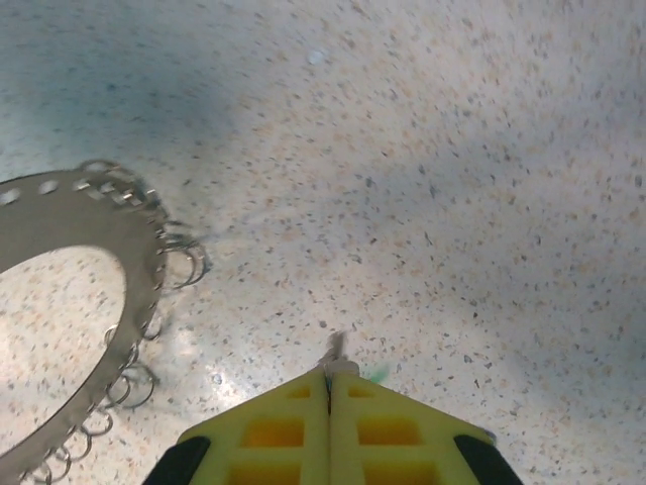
**Question:** quick q: pixel (553, 141) farther from cam than pixel (93, 230)?
(1) No
(2) Yes
**Answer:** (2)

**Question:** Give the depth of the green-headed key at (334, 351) relative to the camera.
(1) 0.339 meters
(2) 0.585 meters
(3) 0.196 meters
**Answer:** (3)

**Question:** How much is the distance from pixel (607, 175) to pixel (196, 106)?
(1) 0.208 meters
(2) 0.441 meters
**Answer:** (1)

